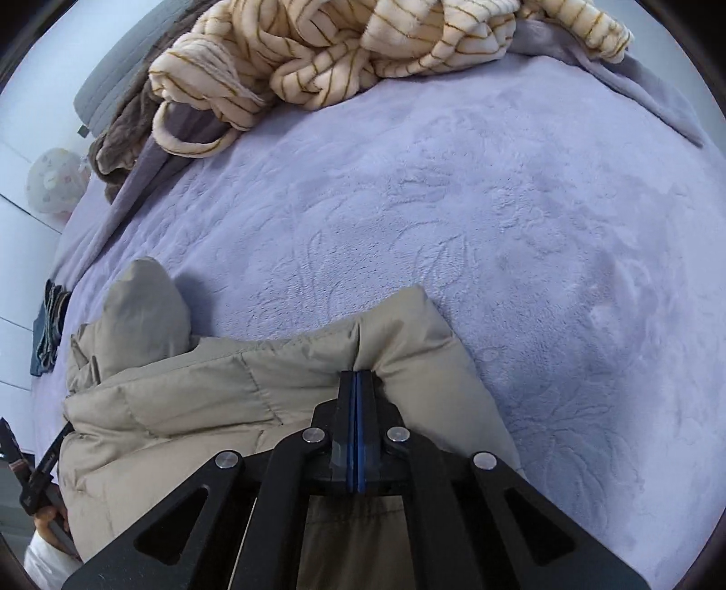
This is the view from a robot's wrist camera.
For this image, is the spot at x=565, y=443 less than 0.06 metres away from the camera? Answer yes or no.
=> no
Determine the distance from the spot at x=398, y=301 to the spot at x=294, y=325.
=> 0.058 metres
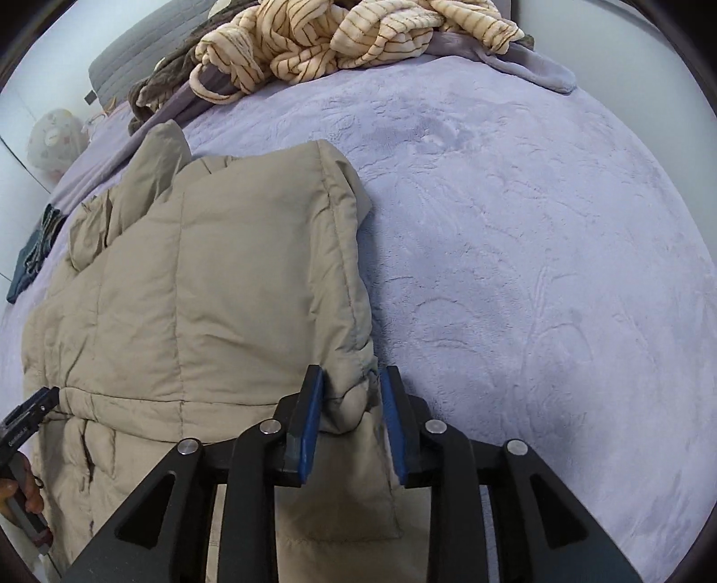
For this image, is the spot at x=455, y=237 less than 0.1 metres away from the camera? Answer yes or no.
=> no
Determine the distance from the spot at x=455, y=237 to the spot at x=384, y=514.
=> 0.154 metres
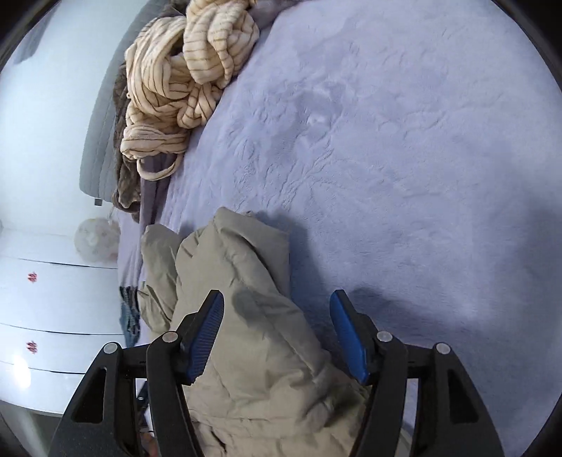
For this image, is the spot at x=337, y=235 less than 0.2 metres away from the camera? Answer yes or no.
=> yes
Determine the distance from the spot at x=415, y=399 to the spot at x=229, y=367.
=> 0.124 metres
